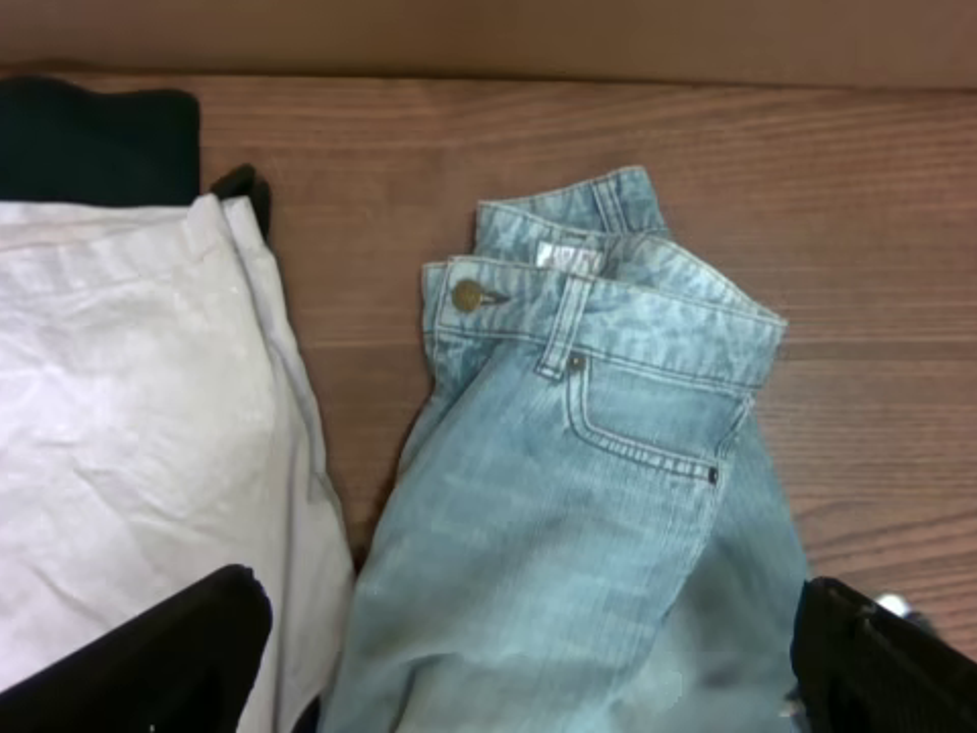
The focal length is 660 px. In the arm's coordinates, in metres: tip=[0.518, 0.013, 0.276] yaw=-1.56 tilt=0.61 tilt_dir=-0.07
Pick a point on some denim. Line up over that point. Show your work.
Denim: at (532, 516)
Going straight down, the gripper lands at: (500, 511)
Offset right in the image ~ 0.015 m
Offset up in the image ~ -0.001 m
Image right, in the arm's axes = (cos(yaw), sin(yaw)) = (cos(-1.56), sin(-1.56)) = (0.011, -1.000)
Image up, in the arm's axes = (-sin(yaw), cos(yaw)) = (1.000, 0.011)
Move = offset right * image right + offset up * image up = 0.015 * (0.011, -1.000) + (-0.001) * (1.000, 0.011) = (-0.001, -0.015) m
New position = tip + move = (0.518, 0.013) + (-0.001, -0.015) = (0.517, -0.002) m
Distance to move = sqrt((-0.001)**2 + (-0.015)**2) = 0.015 m
Lined up before moving (within 0.02 m)? 0.015 < 0.02, so yes
